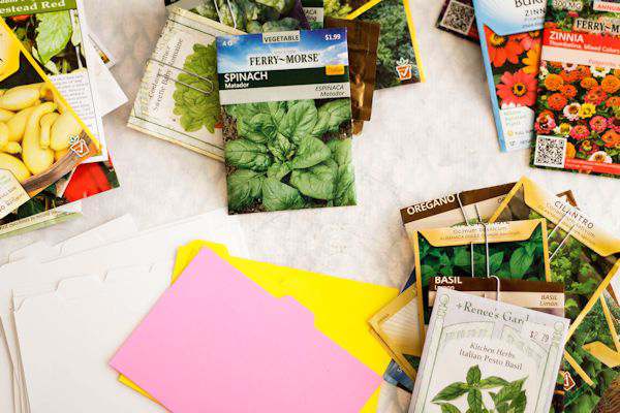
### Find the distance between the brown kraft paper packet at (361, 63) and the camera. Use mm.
about 556 mm

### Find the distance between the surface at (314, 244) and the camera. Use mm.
about 561 mm

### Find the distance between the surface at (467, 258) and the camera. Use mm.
about 544 mm

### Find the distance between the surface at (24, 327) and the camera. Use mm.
about 543 mm

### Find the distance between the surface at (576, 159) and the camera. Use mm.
about 562 mm

